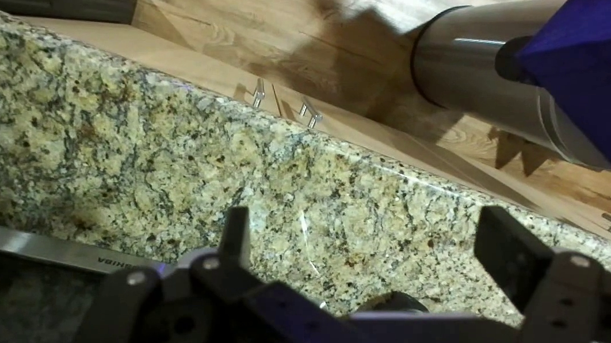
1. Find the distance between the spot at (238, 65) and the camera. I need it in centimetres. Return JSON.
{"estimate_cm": 110.7}
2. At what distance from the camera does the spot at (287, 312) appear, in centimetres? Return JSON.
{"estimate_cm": 8.8}
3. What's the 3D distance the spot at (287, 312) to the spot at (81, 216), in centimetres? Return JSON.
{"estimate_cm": 42.6}
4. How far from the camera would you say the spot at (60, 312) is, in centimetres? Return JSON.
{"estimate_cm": 35.2}
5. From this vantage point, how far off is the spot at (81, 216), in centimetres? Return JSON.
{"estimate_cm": 44.1}
